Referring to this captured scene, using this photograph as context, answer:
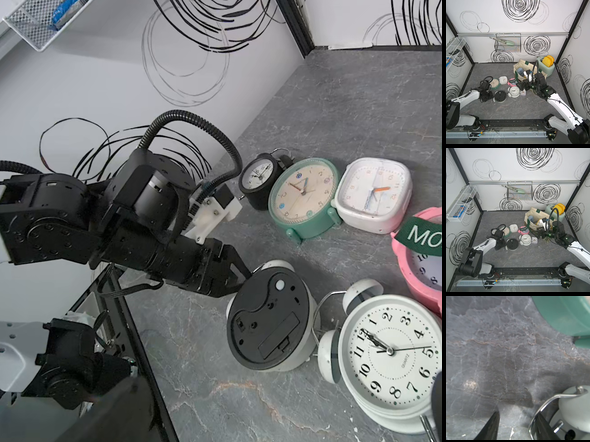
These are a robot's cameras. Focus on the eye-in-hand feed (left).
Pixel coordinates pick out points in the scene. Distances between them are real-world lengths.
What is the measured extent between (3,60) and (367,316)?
0.681 metres

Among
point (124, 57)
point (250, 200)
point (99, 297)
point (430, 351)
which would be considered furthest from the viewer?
point (99, 297)

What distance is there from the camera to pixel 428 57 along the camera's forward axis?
47.0 centimetres

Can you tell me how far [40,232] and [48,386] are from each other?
22.1cm

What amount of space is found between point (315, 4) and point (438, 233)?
2.157 ft

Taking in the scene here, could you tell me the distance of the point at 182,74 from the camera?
712 mm

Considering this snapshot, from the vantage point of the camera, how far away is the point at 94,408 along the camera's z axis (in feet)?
0.288

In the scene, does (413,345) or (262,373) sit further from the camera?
(262,373)

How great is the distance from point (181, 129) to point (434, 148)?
0.553 m

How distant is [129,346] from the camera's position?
57.8 cm

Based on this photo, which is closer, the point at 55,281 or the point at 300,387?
the point at 300,387

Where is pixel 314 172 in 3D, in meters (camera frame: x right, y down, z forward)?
(0.153, -0.074, 0.470)

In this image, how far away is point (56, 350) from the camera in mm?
455

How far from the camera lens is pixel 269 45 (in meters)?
0.759

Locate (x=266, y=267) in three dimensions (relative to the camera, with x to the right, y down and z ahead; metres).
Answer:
(0.063, 0.058, 0.403)

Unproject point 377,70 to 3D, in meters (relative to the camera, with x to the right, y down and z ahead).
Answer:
(0.308, -0.278, 0.540)

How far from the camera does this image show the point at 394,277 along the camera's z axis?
330 mm

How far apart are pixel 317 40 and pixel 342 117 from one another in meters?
0.351

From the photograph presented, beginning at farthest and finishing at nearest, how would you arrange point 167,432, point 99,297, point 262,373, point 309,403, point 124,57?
1. point 99,297
2. point 124,57
3. point 167,432
4. point 262,373
5. point 309,403

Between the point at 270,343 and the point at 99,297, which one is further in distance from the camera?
the point at 99,297

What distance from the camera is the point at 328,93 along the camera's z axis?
1.978 feet

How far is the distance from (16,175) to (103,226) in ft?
0.301

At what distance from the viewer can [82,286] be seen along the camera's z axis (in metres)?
0.803
